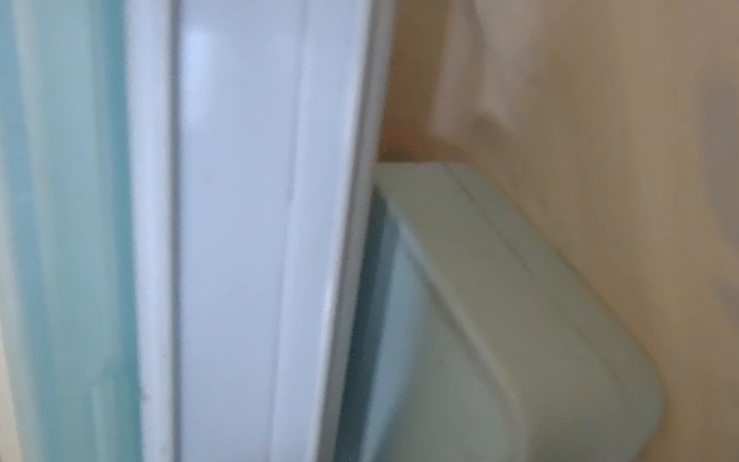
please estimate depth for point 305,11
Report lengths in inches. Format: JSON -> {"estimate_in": 2.5}
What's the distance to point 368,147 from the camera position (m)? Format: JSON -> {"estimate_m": 0.069}
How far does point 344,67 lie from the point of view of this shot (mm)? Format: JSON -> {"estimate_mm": 64}
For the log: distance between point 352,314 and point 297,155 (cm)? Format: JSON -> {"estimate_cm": 3.8}
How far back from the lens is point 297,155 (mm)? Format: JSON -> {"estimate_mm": 66}
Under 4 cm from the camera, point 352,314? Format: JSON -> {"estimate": false}
